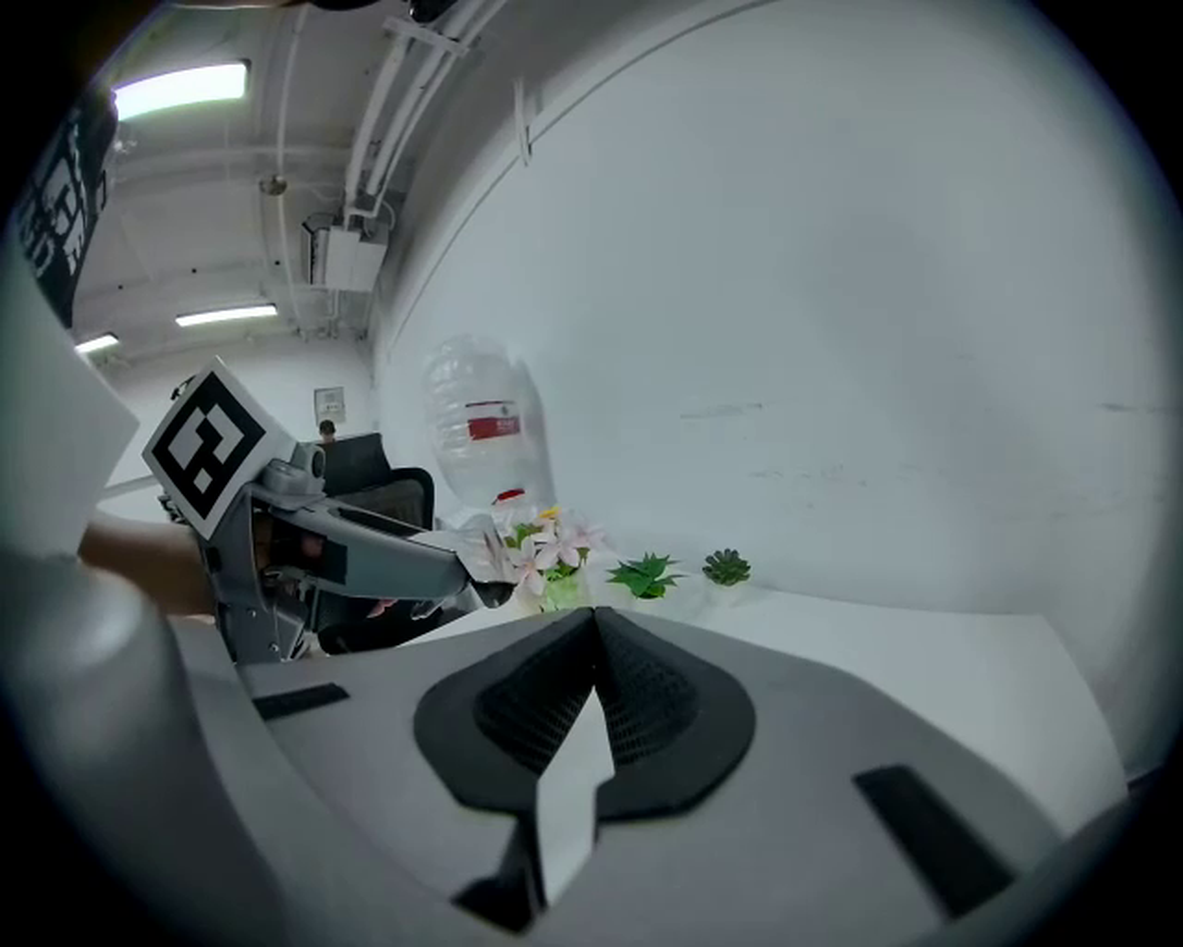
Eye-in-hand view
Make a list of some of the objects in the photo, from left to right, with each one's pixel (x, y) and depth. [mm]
- pink artificial flower: [529, 574], 344 mm
- pink artificial flower: [562, 550], 349 mm
- pink artificial flower: [577, 533], 385 mm
- green succulent plant: [646, 579], 386 mm
- green succulent plant: [723, 568], 393 mm

